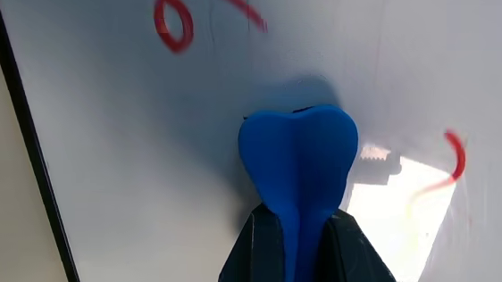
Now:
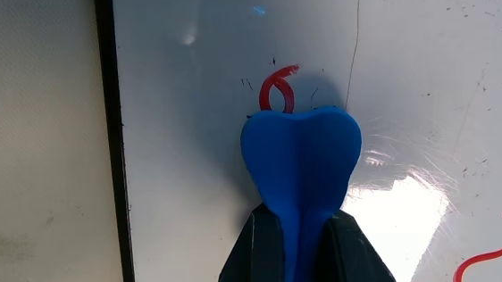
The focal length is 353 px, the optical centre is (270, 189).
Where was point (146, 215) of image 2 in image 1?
[71, 177]
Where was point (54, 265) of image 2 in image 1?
out of view
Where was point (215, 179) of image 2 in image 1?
[132, 130]
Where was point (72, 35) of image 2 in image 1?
out of view
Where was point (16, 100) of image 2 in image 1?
out of view
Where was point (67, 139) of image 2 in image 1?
out of view
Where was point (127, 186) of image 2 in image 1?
[45, 147]
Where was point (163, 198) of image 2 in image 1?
[84, 156]
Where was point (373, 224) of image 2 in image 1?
hidden
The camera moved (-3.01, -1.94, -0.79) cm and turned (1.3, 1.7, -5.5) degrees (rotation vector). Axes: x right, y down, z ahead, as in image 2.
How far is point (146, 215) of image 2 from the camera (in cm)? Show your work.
Match in image 1: (71, 177)
Lens distortion: small
Without the rotation = (71, 177) rotated by (-1.3, -1.7, 5.5) degrees = (59, 165)
Parallax in x = 59 − 146 = -87 px
Pixels from centre = 59 − 270 = -211 px
Depth = (focal length × move right − pixels from centre × move ahead) / parallax = (353 × (-3.01) − (-211) × (-0.79)) / (-87) = (-1062.53 − 166.69) / (-87) = -1229.22 / (-87) = 14.1 cm
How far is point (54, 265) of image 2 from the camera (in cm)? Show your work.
Match in image 1: out of view, so can't triangulate
Estimated depth ≈ 13.7 cm
